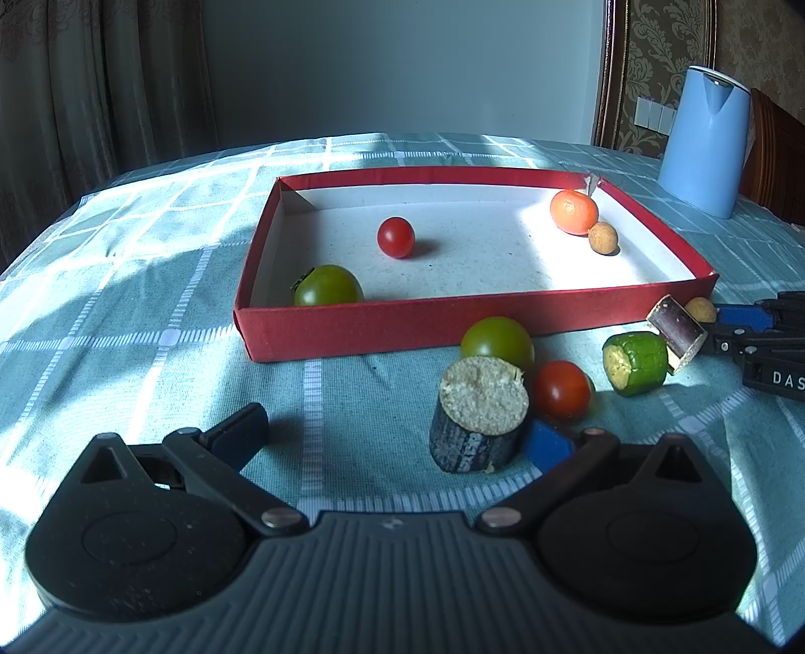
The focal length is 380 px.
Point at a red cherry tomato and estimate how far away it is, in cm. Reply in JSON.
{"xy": [395, 235], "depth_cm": 24.0}
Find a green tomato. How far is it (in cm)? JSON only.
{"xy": [498, 337], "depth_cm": 15.5}
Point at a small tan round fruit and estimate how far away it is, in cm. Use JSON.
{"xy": [602, 235], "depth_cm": 26.0}
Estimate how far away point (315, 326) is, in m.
0.165
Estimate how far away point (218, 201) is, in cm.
34.5
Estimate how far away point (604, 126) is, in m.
0.843
